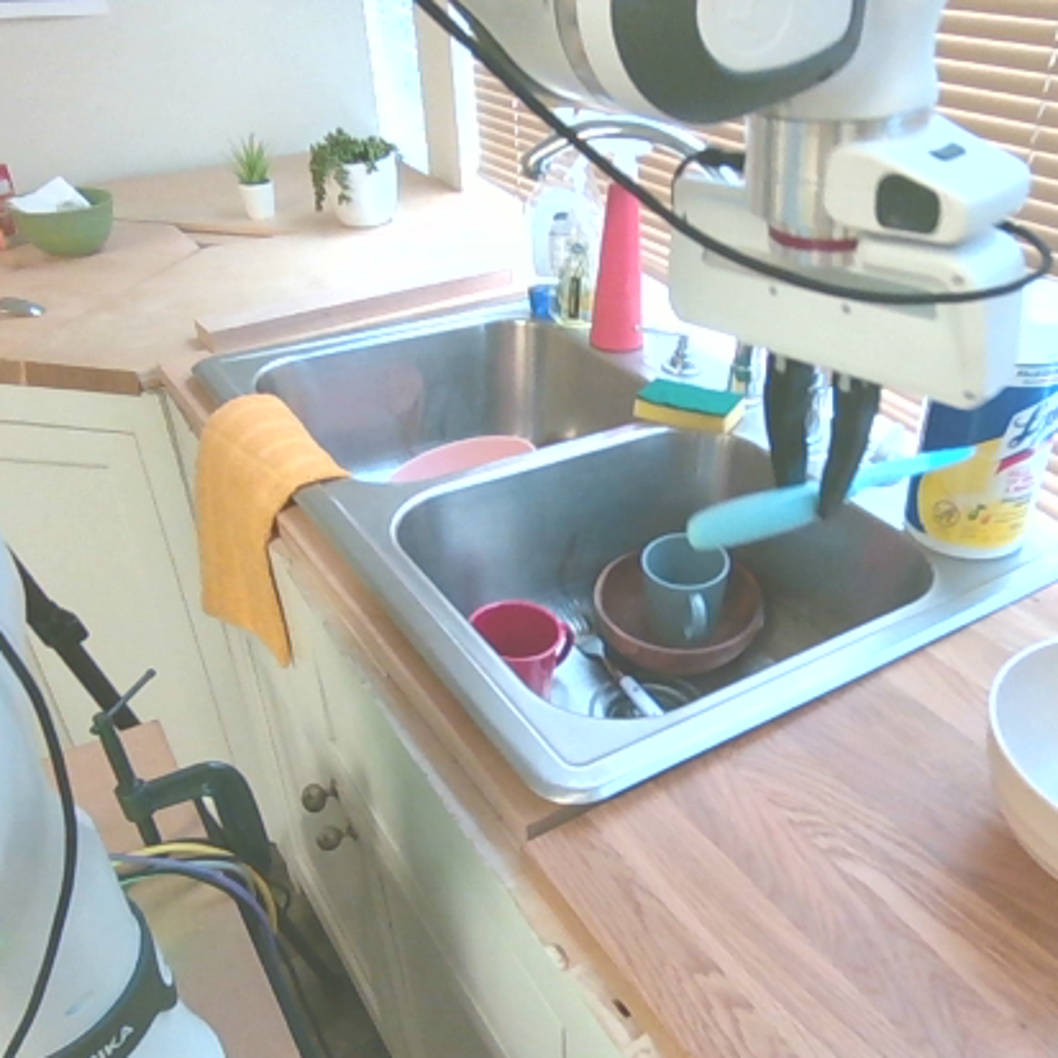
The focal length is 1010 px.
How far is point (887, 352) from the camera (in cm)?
49.5
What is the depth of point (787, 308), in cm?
52.7
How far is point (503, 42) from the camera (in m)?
0.458
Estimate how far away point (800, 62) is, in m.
0.387
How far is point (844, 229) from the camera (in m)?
0.475
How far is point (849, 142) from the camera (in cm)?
44.0
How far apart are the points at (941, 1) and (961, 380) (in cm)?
15.8
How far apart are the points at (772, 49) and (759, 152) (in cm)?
8.7
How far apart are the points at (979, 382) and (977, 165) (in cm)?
9.3
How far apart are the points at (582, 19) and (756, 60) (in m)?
0.069
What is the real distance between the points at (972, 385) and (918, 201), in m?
0.088
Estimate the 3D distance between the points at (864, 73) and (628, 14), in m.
0.117
